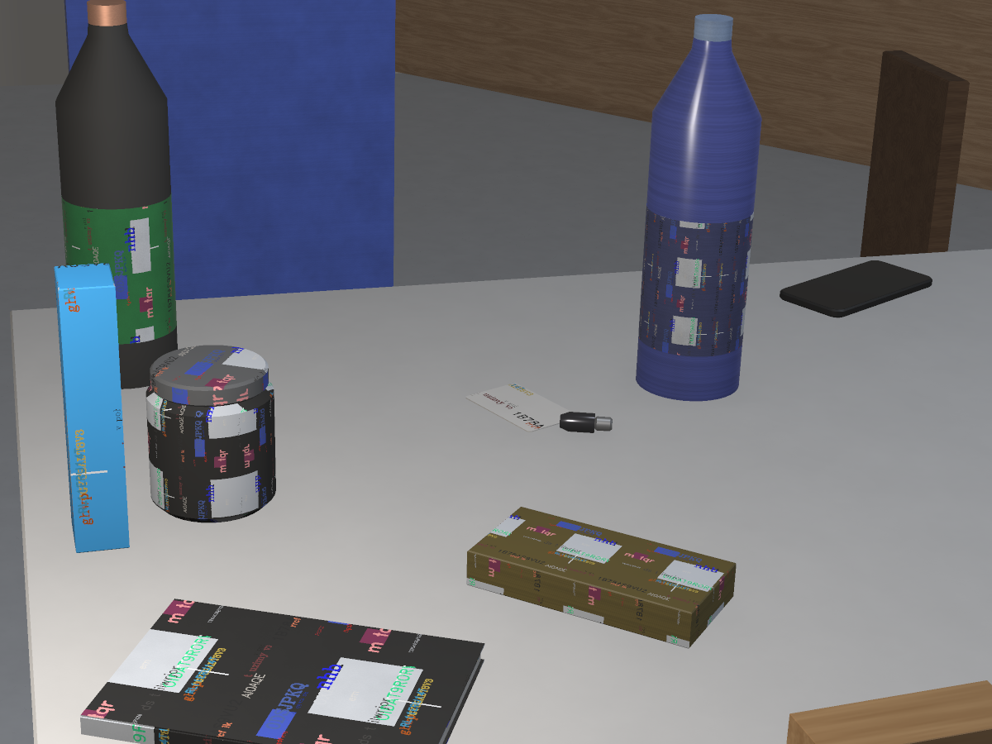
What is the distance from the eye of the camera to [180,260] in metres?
2.859

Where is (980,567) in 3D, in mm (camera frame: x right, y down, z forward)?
(335, 135, 1240)

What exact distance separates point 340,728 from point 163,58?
189.3 cm

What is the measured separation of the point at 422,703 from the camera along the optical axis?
104.0 cm

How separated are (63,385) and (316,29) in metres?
1.663

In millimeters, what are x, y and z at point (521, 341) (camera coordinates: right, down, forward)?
(23, -27, 1613)

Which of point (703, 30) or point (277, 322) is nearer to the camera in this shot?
point (703, 30)

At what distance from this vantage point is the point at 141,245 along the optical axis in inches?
57.01

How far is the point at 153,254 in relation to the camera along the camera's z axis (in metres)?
1.458

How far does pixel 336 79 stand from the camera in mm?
2815

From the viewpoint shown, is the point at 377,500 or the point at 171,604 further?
the point at 377,500

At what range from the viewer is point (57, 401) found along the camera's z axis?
1.460 meters

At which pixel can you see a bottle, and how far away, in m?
(698,223), 1.439 m

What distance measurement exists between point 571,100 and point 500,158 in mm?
654

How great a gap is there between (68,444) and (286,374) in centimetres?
34.7

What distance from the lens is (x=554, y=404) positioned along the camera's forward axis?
148.1cm

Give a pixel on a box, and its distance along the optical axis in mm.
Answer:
(93, 406), 1186 mm

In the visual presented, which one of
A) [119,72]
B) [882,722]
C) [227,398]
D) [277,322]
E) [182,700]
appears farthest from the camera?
[277,322]

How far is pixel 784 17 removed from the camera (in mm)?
5042
